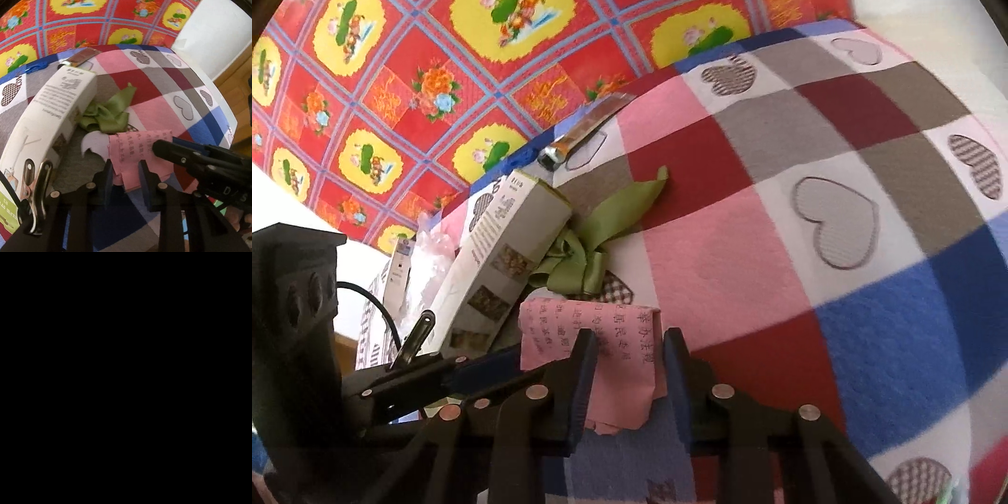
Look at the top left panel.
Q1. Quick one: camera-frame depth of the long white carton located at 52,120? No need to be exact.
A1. 0.10 m

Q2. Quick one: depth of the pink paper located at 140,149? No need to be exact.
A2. 0.12 m

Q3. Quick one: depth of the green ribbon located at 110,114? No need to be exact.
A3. 0.16 m

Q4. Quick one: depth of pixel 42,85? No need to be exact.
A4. 0.15 m

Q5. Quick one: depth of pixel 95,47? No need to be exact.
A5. 0.23 m

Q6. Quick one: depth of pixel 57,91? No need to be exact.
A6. 0.11 m

